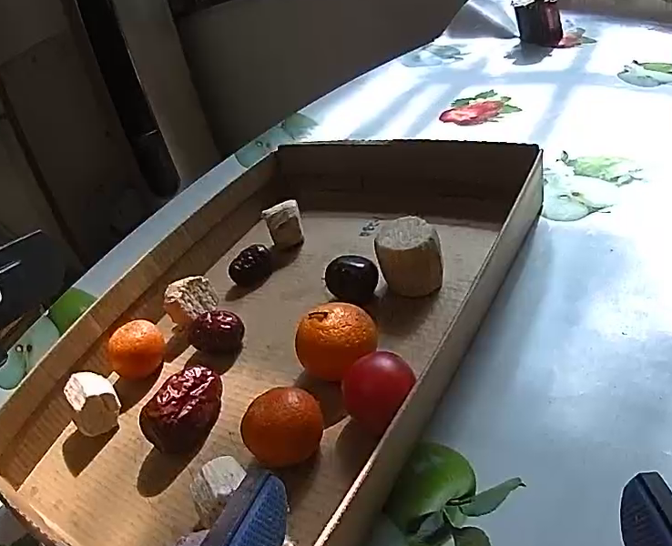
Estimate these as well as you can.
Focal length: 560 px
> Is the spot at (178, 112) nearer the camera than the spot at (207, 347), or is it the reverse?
The spot at (207, 347).
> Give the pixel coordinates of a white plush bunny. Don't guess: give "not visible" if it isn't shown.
not visible
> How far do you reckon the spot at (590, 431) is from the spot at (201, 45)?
210.1 cm.
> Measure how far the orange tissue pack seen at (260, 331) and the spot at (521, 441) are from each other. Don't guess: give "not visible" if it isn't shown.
not visible
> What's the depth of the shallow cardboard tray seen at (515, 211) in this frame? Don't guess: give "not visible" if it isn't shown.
25.6 cm.
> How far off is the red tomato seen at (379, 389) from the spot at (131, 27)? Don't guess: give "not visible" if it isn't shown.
185.4 cm.
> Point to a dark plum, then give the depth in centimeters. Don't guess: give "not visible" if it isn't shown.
(351, 278), 27.6 cm
